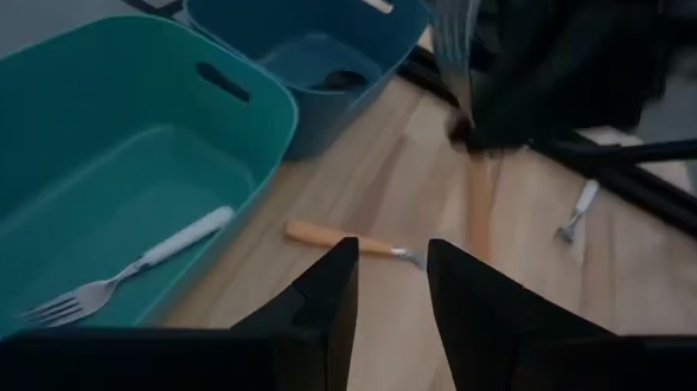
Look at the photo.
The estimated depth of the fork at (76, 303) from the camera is twenty-nine centimetres.
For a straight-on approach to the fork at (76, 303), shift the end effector twenty-three centimetres left and twelve centimetres down.
